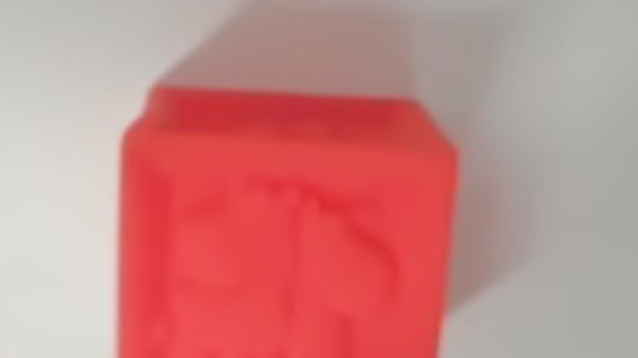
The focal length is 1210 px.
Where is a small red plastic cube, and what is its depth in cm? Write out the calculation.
Location: (285, 229)
Edge pixels: (120, 264), (444, 280)
Apparent size = √((444 - 120)² + (280 - 264)²) = 324 px
Physical size ≈ 5.5 cm
Depth = focal length × physical size / apparent size = 1210 × 5.5 / 324 = 20.5 cm
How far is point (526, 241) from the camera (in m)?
0.252
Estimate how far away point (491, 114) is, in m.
0.244
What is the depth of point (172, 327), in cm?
20.6
